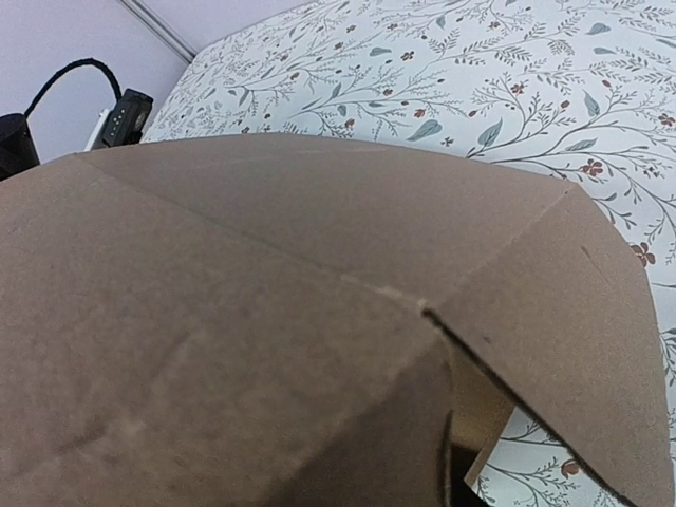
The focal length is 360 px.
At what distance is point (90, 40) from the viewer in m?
0.575

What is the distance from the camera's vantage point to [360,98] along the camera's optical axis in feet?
1.217

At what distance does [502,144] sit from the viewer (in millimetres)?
265

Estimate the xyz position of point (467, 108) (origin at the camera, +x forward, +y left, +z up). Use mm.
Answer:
(296, -116, 130)

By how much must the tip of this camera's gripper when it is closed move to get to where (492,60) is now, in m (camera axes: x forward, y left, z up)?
(0.209, -0.152, 0.243)

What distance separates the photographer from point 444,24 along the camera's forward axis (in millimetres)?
359

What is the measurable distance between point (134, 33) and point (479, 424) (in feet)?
3.195

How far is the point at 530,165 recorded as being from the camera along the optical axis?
246mm

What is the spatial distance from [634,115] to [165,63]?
3.073 ft

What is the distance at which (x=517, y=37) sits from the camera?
29.9 centimetres

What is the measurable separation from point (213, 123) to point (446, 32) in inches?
14.63

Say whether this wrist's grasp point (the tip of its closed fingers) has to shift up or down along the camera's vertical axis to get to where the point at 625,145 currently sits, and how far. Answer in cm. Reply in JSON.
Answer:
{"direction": "up", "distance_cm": 13.5}

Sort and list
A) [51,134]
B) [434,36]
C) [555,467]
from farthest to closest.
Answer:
[51,134], [434,36], [555,467]

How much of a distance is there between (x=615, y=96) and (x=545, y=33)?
113 mm

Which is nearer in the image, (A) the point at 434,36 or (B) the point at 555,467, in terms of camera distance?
(B) the point at 555,467

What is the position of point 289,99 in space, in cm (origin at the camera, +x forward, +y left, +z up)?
(44.0, 6.4, 19.8)

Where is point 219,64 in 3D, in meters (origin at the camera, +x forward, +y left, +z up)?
(0.639, 0.244, 0.379)

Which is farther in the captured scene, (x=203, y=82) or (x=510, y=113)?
(x=203, y=82)

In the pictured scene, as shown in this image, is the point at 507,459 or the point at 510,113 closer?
the point at 507,459

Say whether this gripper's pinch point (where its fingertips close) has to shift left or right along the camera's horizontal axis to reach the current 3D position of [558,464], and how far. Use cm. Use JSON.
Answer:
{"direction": "right", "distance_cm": 12.9}

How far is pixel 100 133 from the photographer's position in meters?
0.239

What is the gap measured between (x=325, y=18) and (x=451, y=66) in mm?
294

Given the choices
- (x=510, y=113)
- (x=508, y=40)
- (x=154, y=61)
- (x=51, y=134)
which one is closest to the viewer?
(x=510, y=113)

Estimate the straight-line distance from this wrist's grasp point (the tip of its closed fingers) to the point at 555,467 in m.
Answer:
0.163

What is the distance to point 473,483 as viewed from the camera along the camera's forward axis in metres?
0.181

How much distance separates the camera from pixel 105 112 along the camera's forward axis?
0.240 metres

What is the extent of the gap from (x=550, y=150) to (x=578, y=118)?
0.043 m
